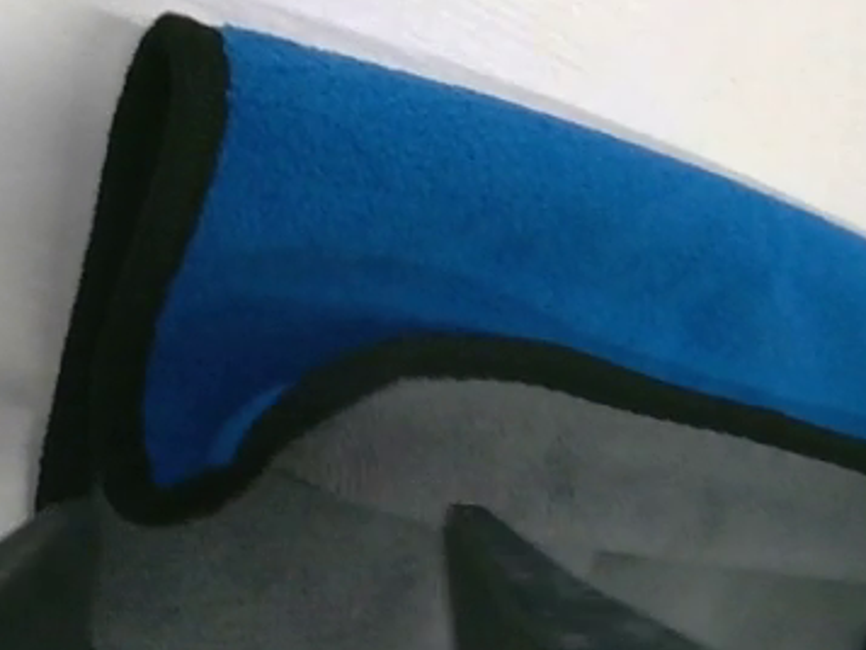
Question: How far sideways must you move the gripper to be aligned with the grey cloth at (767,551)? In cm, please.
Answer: Right 13.0 cm

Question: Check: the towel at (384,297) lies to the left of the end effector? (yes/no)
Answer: No

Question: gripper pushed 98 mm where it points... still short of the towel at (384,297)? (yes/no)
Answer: No

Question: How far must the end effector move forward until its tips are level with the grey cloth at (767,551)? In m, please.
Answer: Approx. 0.050 m

